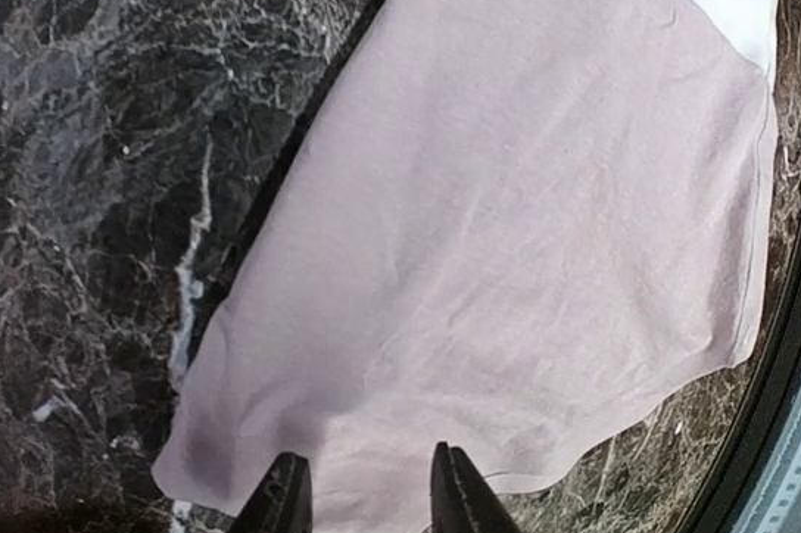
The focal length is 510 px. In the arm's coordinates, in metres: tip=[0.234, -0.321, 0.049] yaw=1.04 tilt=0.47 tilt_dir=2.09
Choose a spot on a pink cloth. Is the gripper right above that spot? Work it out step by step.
Pink cloth: pixel (508, 249)
Spot straight below the gripper: (336, 403)
Offset right in the image ~ 0.050 m
Offset up in the image ~ 0.040 m
Image right, in the arm's axes = (cos(yaw), sin(yaw)) = (cos(1.04), sin(1.04)) = (0.506, 0.862)
Image up, in the arm's axes = (-sin(yaw), cos(yaw)) = (-0.862, 0.506)
Move = offset right * image right + offset up * image up = 0.050 * (0.506, 0.862) + 0.040 * (-0.862, 0.506) = (-0.009, 0.063) m
New position = tip + move = (0.234, -0.321) + (-0.009, 0.063) = (0.225, -0.258) m
Distance to move = sqrt((-0.009)**2 + 0.063**2) = 0.064 m
Lined up (within 0.02 m)? 0.064 >= 0.02, so no
